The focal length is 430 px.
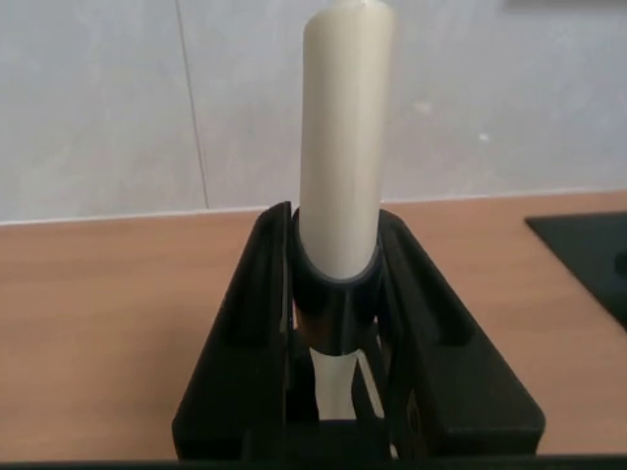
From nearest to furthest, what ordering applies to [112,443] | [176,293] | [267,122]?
[112,443] < [176,293] < [267,122]

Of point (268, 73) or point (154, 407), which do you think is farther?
point (268, 73)

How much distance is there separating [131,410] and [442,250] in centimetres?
46.7

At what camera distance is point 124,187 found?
66.9 centimetres

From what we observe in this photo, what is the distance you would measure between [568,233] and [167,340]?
0.641 meters

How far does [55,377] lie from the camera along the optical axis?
0.414 m

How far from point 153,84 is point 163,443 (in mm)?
458

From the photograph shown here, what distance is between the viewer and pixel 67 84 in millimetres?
562

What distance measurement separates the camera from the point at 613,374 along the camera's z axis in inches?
18.92

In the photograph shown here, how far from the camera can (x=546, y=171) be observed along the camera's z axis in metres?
0.797

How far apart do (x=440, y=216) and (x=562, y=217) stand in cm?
21.7

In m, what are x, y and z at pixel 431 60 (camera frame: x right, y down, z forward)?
(0.173, -0.256, 0.631)

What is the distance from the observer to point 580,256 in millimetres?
654

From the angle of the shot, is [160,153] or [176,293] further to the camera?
[160,153]

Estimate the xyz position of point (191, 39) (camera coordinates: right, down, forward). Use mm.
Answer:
(-163, -259, 558)

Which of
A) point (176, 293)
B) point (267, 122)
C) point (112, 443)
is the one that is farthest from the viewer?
point (267, 122)

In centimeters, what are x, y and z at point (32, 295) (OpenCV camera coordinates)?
(-34.5, 7.4, 50.2)

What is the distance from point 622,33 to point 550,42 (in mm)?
118

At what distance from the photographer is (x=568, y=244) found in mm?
678

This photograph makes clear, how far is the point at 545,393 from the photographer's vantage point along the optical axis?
0.450 meters

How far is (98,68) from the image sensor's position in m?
0.558

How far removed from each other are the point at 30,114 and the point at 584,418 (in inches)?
30.41

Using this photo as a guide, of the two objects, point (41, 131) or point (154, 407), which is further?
point (41, 131)
